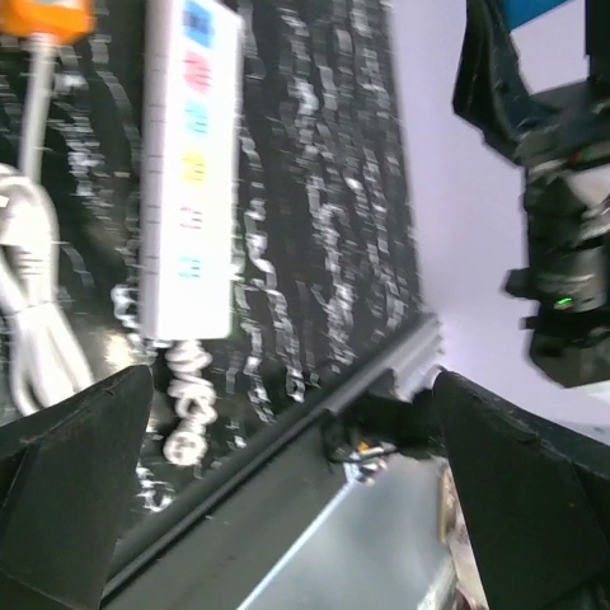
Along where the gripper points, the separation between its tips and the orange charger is 0.27 metres.
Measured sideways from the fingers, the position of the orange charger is 0.17 metres to the left.
